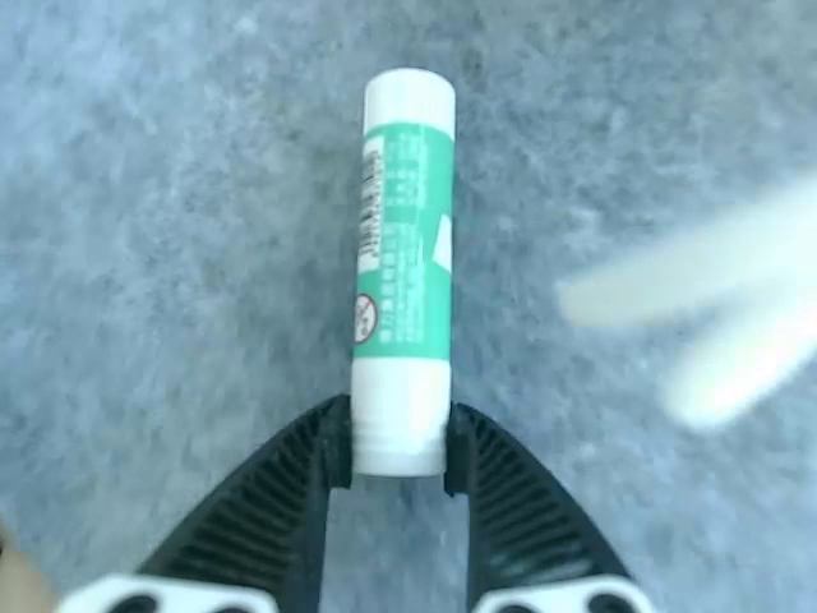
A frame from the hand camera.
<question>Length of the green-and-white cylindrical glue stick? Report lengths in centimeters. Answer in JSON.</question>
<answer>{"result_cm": 8}</answer>
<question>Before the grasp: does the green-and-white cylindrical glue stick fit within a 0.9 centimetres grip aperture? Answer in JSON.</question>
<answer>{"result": false}</answer>
